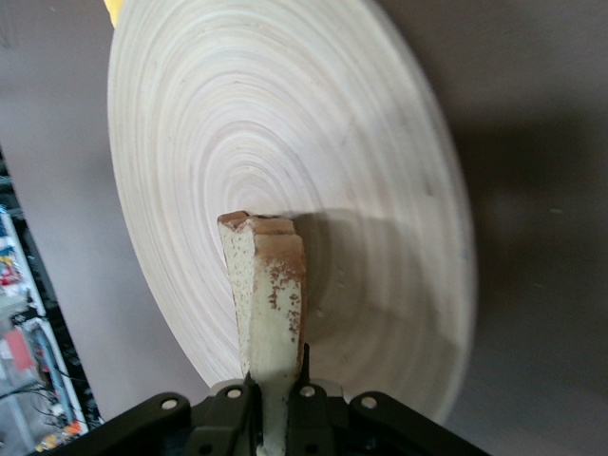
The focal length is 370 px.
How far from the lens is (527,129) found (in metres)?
0.13

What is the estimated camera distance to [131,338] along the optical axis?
0.63 metres

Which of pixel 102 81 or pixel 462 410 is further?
pixel 102 81

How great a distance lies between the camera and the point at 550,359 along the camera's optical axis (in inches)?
5.76

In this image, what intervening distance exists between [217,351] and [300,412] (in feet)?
0.68

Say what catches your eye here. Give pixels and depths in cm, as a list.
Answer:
- toast (267, 294): 12.2 cm
- plate (285, 133): 19.2 cm

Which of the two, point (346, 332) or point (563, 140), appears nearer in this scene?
point (563, 140)

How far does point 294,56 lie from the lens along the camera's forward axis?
166mm

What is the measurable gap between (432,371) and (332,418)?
0.06 metres

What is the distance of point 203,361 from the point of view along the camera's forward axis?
11.99 inches

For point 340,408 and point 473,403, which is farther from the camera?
point 473,403

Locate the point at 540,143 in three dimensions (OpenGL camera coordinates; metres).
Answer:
(0.082, 0.030, -0.128)

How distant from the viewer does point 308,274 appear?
21.3 centimetres

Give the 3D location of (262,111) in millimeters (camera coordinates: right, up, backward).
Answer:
(-24, 64, -201)

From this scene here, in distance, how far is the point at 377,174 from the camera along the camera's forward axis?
0.15 meters

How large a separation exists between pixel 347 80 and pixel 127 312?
22.69 inches

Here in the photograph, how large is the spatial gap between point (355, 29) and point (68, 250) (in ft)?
2.84

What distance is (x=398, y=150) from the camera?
0.449ft
